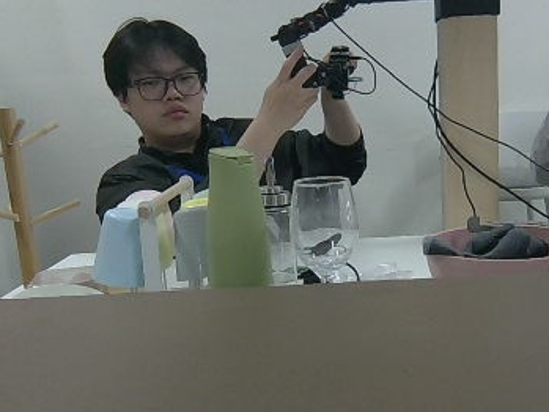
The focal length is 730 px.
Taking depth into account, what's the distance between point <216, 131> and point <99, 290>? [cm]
74.7
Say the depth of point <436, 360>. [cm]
50.5
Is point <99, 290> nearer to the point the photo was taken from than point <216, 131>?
yes
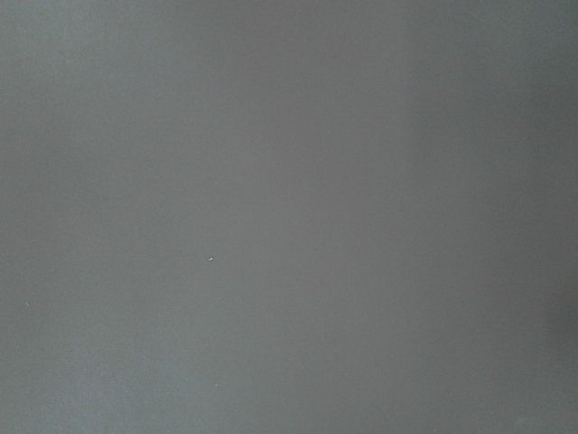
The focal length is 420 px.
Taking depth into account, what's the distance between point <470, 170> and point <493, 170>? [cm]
2.0
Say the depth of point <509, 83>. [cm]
35.4
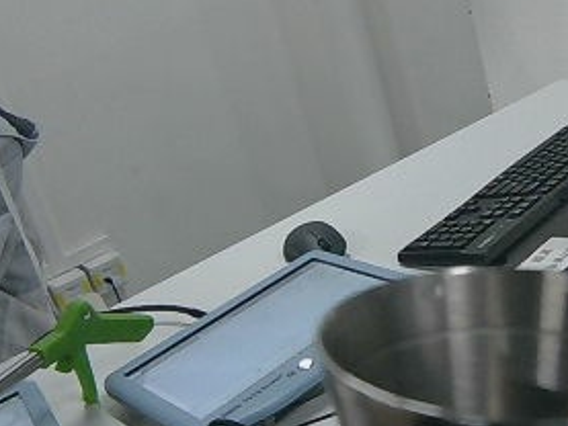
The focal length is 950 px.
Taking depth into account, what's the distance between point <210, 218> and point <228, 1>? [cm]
61.5
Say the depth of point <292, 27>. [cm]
273.6
